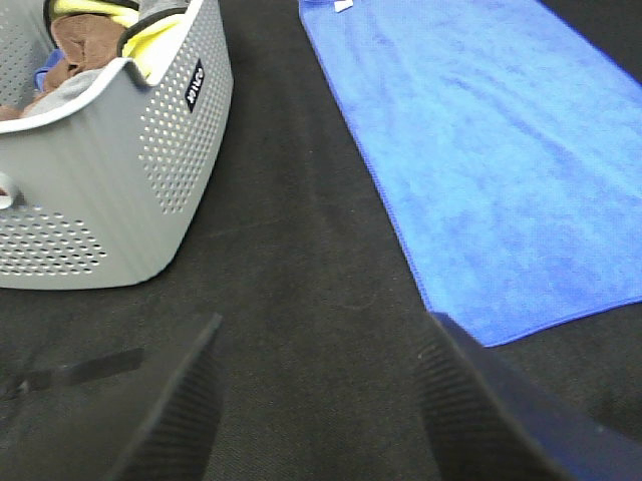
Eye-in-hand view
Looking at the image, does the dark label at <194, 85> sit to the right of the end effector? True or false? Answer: false
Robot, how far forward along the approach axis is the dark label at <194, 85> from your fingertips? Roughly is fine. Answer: 37 centimeters or so.
